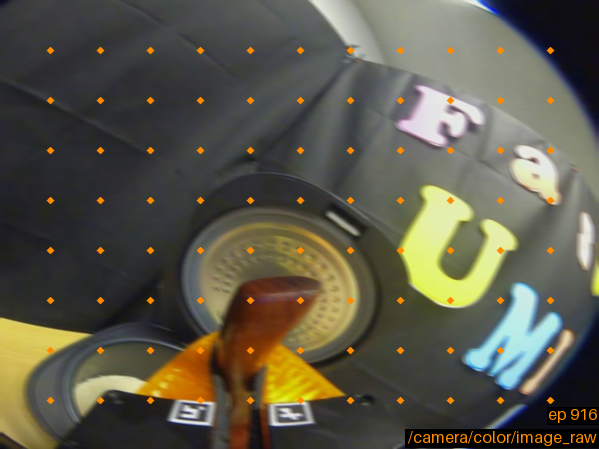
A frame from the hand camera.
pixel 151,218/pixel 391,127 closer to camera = Pixel 151,218.
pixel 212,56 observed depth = 21.3 in.
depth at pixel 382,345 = 22.5 in.
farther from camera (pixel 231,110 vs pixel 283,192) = Pixel 231,110.
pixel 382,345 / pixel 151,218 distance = 30.4 in.
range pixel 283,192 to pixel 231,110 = 25.6 in.
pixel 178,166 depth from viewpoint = 24.4 in.
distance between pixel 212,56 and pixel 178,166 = 16.2 in.
